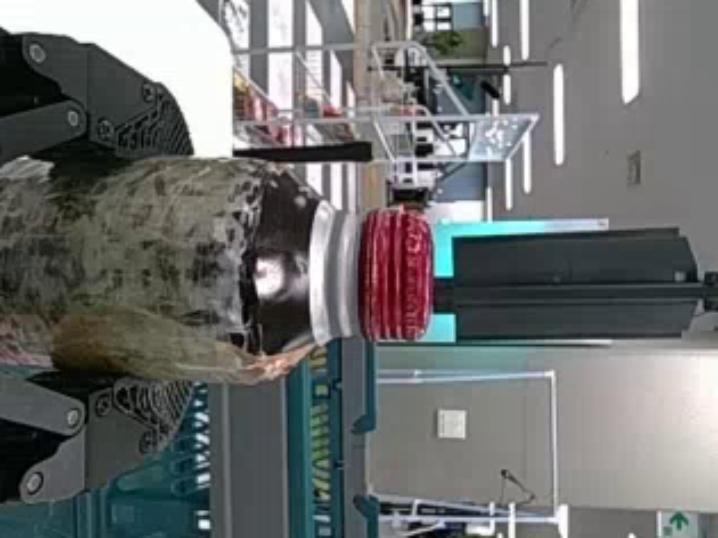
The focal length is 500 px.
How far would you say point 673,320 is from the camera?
1485mm

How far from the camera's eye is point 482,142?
80.19 inches

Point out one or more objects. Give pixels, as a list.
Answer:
- upright red-capped bottle (133, 251)

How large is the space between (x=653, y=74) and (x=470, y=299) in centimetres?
336.2

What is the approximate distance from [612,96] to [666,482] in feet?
11.771

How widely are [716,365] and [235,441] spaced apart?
240.4 centimetres

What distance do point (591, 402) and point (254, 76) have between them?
2667mm

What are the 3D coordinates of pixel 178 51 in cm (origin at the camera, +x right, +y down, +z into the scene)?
(-22.9, -27.7, 62.9)

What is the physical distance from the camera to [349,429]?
585 mm

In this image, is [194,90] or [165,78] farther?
[194,90]

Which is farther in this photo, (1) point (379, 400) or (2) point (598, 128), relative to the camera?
(2) point (598, 128)

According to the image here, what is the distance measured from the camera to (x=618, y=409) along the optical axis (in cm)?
212.7

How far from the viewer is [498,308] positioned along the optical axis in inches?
60.09

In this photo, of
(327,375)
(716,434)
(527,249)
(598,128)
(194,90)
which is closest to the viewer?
(327,375)

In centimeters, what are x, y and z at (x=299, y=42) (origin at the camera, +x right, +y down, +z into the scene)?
(-48.6, -186.9, 405.6)

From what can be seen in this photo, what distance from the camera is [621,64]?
4.307 m

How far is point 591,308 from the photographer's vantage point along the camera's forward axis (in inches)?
58.61

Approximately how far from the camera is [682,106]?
3.287m
